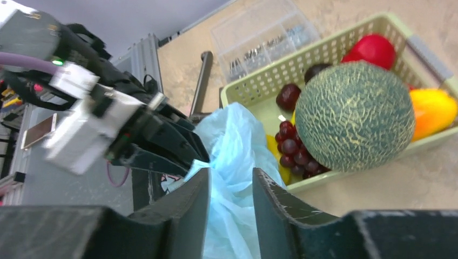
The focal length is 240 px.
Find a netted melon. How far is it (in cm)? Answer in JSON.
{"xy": [355, 116], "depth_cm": 20.8}
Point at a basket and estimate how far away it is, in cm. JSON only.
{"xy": [420, 69], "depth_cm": 31.9}
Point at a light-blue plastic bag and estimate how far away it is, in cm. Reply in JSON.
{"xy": [231, 133], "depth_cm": 25.4}
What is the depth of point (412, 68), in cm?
33.3
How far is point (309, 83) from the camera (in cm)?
25.9
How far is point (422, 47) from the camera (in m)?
0.310
